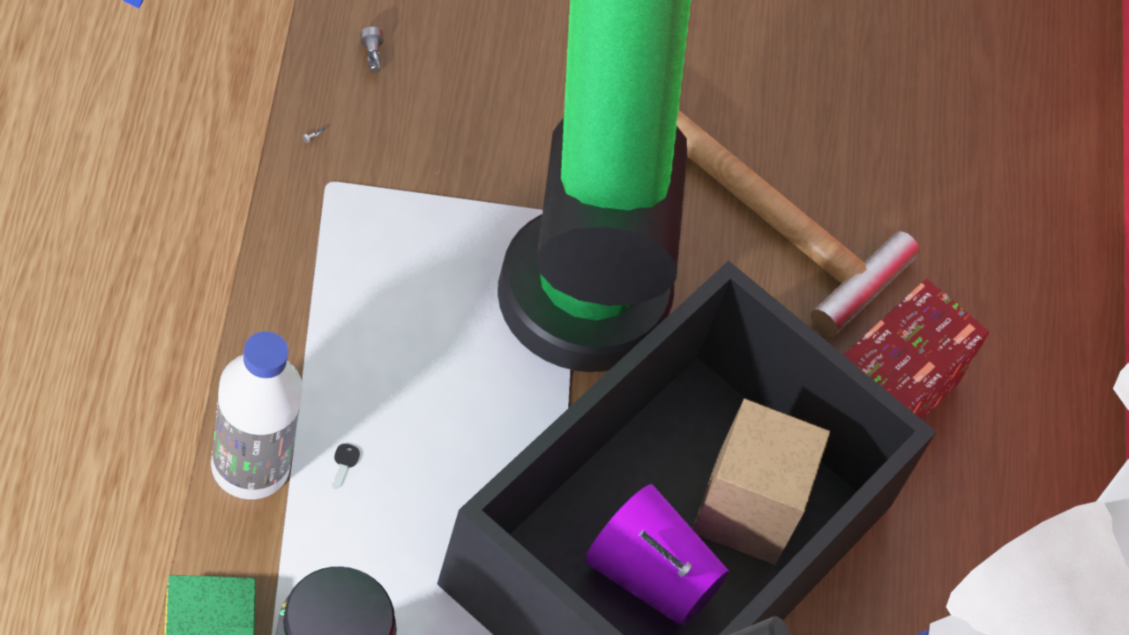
Let me check the distance from the key at pixel (344, 461) to pixel (992, 541).
0.50 m.
Range to the cup at pixel (649, 565)?
1.82 m.
In three-dimensional space, how far apart are pixel (603, 397) and the cup at pixel (649, 565)?
0.12 m.
what is distance of the box at pixel (760, 481) to the camera
1.83 m.
depth of the bolt at pixel (372, 45)
2.08 m.
Work out how far pixel (732, 393) is from the bolt at pixel (372, 45).
0.42 m.
